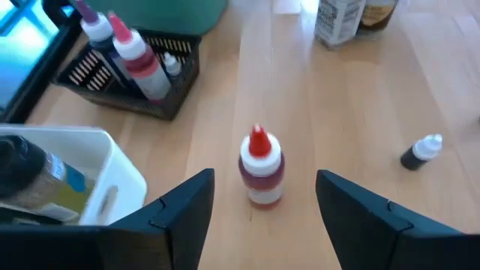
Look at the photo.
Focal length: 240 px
How far is it, along the gripper's heading, from the fingertips to the green-lidded jar at x=46, y=187? approx. 6 cm
Estimate the sideways and vertical offset of the green-lidded jar at x=46, y=187 from the gripper's line of sight. left by 16 cm, down by 5 cm
Sideways, where's the white bin at x=84, y=145 compared to the fingertips? left by 16 cm
What is the distance between the camera and the white bin at x=84, y=145? approx. 23 cm
